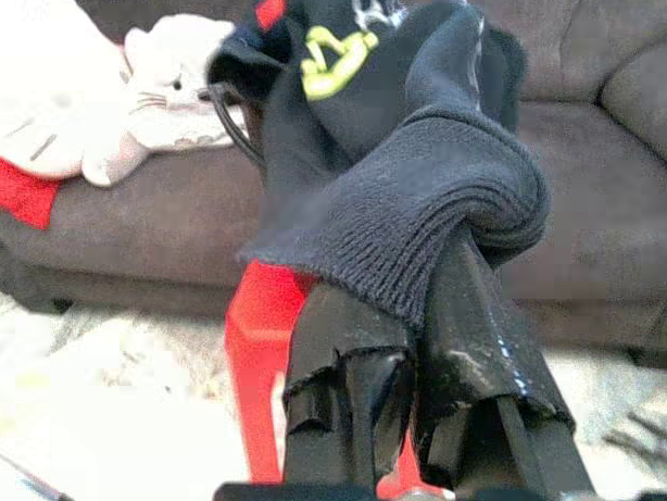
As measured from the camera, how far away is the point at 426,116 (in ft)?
0.310

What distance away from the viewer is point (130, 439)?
909 millimetres

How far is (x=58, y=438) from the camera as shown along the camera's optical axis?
92.8 cm

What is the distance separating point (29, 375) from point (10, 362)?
0.088 meters

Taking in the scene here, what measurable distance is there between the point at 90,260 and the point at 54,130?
10.81 inches

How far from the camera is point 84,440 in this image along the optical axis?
918mm

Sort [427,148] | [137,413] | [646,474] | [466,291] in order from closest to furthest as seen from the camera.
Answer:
1. [466,291]
2. [427,148]
3. [646,474]
4. [137,413]

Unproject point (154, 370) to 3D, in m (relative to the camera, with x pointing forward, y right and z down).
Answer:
(1.039, -0.416, 0.278)

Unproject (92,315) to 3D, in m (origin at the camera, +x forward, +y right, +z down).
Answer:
(1.208, -0.654, 0.177)

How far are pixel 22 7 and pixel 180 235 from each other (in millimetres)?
553

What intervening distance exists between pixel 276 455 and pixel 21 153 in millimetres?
697

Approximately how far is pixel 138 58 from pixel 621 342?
1163mm

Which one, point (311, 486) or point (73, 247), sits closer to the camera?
point (311, 486)

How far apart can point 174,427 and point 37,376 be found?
16.15 inches

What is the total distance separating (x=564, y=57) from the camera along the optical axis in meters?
1.013

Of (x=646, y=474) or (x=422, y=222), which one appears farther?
(x=646, y=474)

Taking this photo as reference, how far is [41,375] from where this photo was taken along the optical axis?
1.065 m

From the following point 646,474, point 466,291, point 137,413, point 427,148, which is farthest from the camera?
point 137,413

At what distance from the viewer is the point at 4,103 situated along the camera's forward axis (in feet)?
2.547

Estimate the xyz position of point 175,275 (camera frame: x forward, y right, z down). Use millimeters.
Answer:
(936, -332, 53)

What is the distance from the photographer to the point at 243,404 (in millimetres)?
624

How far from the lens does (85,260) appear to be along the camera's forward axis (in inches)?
37.43

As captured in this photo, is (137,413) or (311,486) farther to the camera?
(137,413)
